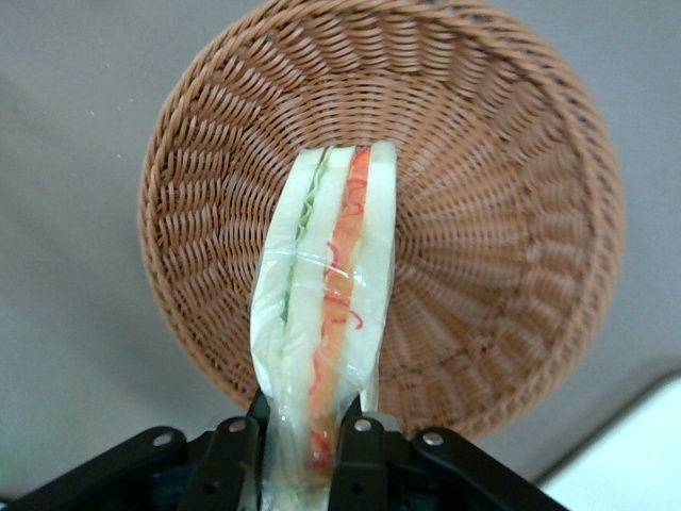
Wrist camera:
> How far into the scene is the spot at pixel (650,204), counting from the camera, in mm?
approx. 265mm
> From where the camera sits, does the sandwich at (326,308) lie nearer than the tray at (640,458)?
yes
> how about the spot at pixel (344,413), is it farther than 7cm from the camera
yes
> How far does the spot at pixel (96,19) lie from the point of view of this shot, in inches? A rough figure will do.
approx. 12in
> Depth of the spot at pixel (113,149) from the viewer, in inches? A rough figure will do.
approx. 13in
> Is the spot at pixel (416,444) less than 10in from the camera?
yes
